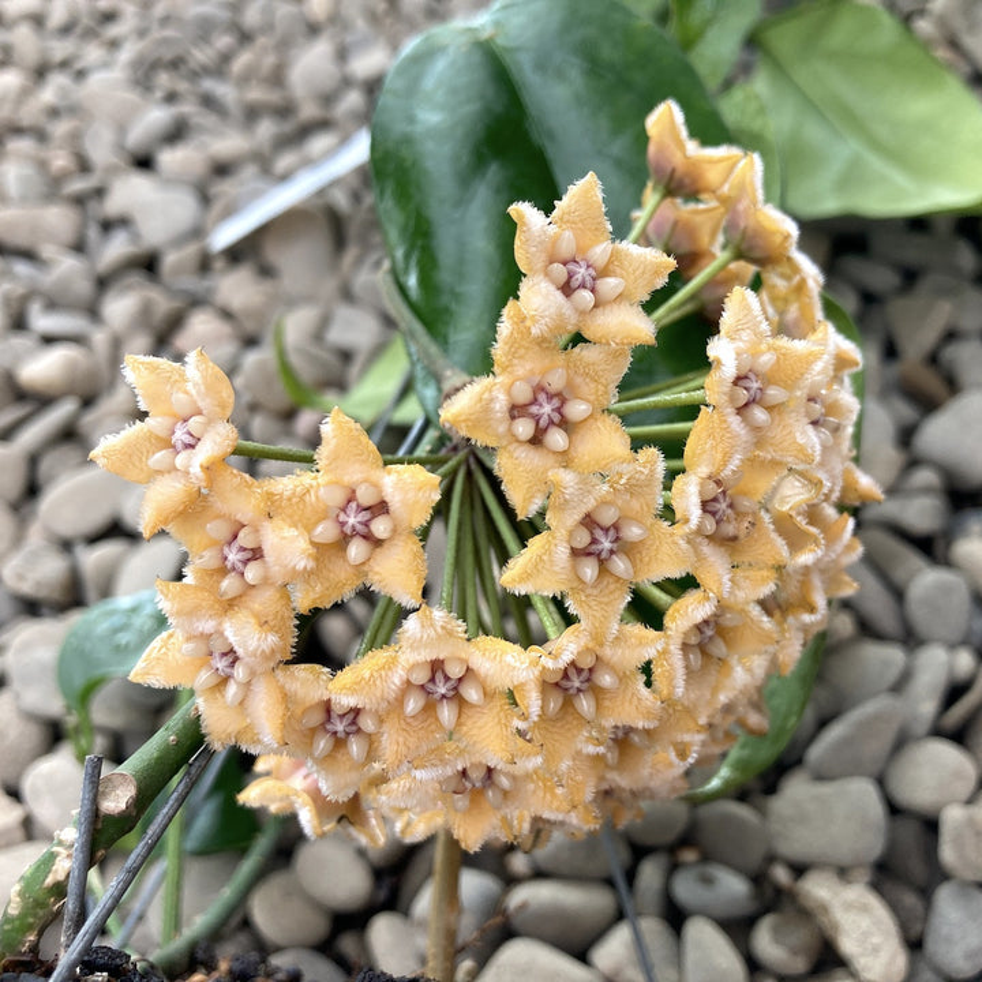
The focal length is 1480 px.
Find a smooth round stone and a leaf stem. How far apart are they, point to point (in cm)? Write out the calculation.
Smooth round stone: pixel (828, 821), depth ≈ 24.0 cm
Leaf stem: pixel (222, 900), depth ≈ 23.5 cm
Gap across the image ≈ 9.8 cm
Depth gap = 24.0 - 23.5 = 0.5 cm
Total distance = √(gap across the image² + depth gap²) = √(9.8² + 0.5²) = 9.8 cm
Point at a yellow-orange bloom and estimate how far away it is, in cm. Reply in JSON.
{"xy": [542, 409], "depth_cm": 17.1}
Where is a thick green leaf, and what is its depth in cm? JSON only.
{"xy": [778, 731], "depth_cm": 22.7}
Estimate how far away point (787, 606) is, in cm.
19.4
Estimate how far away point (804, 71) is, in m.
0.303
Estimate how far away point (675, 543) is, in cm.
17.4
